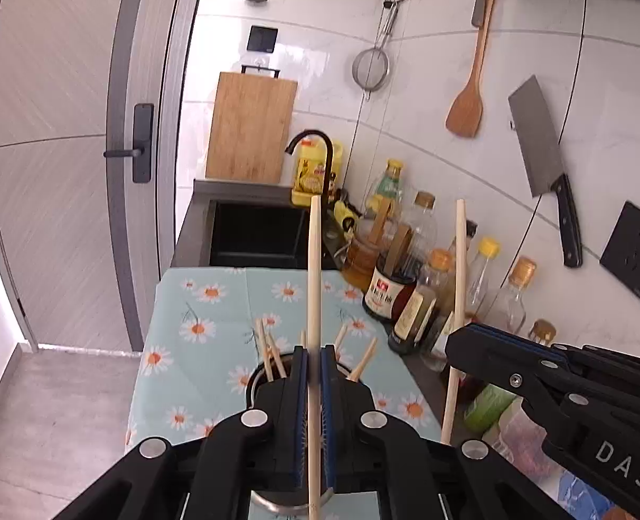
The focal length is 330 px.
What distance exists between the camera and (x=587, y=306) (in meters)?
0.313

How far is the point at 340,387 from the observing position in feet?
0.304

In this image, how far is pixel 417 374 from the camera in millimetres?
516

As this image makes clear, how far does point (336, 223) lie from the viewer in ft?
3.319

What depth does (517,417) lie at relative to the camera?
314 millimetres

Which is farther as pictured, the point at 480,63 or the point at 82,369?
the point at 82,369

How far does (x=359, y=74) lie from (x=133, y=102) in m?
0.735

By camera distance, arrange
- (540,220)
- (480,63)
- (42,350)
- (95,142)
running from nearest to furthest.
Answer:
(540,220)
(480,63)
(95,142)
(42,350)

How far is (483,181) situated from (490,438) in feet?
1.387

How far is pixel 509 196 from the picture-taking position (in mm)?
461

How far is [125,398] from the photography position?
1183 millimetres

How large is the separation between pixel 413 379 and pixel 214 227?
64.8 cm

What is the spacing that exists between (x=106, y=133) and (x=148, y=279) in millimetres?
608

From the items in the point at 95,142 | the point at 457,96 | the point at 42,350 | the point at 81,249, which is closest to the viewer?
the point at 457,96

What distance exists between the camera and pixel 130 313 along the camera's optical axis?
1262 mm

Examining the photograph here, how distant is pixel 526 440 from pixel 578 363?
0.927 ft

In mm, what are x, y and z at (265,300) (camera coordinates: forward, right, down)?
(617, -105, 77)

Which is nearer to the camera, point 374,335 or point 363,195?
point 374,335

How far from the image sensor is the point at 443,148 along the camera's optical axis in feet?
2.041

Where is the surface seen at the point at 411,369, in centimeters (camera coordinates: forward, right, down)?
(52.3, 15.8, 18.7)

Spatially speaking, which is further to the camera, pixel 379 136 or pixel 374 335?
pixel 379 136

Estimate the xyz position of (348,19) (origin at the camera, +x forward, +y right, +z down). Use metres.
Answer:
(0.858, 0.096, -0.794)

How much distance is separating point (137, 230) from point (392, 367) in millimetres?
1029
